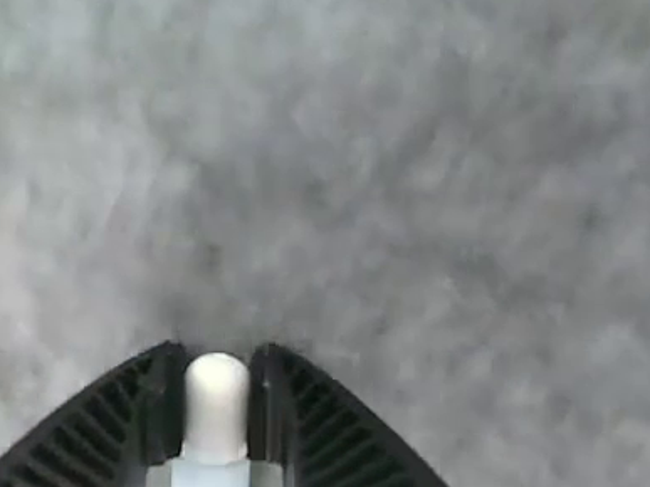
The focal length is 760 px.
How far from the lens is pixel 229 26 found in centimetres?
11.1

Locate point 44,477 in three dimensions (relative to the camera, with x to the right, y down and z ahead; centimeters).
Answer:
(-3.5, 2.9, 9.1)

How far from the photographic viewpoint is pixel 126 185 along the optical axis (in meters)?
0.11

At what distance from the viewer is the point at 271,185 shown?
11.6 cm

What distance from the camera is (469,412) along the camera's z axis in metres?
0.13

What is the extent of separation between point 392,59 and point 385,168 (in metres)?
0.02

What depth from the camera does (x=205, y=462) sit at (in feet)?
0.38

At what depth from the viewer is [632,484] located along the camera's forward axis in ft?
0.43

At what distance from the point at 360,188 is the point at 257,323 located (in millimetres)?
27

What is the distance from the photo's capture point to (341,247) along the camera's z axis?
11.9 centimetres

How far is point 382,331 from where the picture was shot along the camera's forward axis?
0.12 metres

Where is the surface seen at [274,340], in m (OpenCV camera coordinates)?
(-0.008, 0.015, 0.121)

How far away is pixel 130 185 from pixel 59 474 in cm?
4.4

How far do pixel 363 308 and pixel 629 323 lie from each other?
0.140 feet

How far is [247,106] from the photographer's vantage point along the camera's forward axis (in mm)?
114

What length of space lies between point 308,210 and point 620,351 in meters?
0.06

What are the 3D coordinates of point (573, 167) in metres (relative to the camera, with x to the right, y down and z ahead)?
(0.038, -0.012, 0.120)

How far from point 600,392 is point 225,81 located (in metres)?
0.08
